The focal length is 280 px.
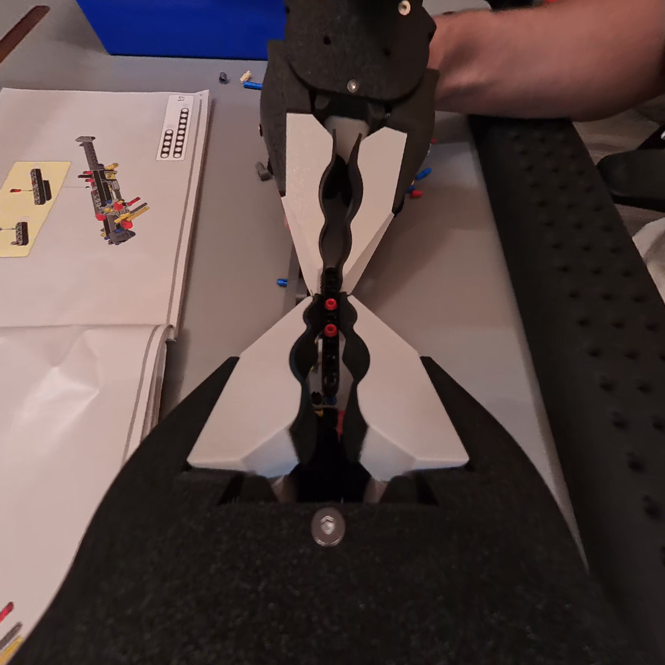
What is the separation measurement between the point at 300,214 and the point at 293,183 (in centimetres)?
1.6

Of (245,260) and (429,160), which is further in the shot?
(429,160)

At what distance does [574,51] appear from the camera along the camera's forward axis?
228 mm

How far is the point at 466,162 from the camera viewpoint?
277mm

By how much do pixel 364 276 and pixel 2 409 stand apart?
232 mm

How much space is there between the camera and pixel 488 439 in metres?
0.069

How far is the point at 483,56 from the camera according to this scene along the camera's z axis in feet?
0.733

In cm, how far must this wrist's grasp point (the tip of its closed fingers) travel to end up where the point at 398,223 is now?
13.0

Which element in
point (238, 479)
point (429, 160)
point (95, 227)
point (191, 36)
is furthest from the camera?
point (191, 36)

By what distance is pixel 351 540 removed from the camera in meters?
0.048

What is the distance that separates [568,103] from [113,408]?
1.427 feet

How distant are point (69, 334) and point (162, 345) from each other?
0.058 m

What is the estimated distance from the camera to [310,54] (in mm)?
137

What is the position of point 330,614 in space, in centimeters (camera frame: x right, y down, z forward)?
(0.0, 4.1, 4.0)

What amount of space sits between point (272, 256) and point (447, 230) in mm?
150

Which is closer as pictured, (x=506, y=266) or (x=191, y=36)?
(x=506, y=266)

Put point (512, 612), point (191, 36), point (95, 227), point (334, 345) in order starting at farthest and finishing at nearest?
point (191, 36) > point (95, 227) > point (334, 345) > point (512, 612)

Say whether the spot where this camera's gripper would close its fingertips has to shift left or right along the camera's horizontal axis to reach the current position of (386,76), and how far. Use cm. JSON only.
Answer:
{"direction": "right", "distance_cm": 2.7}

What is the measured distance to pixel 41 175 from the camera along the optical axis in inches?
9.10

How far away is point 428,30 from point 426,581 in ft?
0.704

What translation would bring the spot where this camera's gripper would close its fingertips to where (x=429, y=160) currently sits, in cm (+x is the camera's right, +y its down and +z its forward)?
(9.6, -15.5, 12.2)

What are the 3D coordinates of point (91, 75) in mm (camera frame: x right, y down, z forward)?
(-254, -271, 294)

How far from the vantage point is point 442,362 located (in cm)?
19.2

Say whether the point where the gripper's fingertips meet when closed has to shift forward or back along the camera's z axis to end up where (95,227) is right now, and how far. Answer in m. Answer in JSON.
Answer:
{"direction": "forward", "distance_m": 0.061}

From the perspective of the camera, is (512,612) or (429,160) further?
(429,160)

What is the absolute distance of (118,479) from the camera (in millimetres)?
60

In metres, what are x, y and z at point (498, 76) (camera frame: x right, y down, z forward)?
(0.140, -0.216, 0.235)
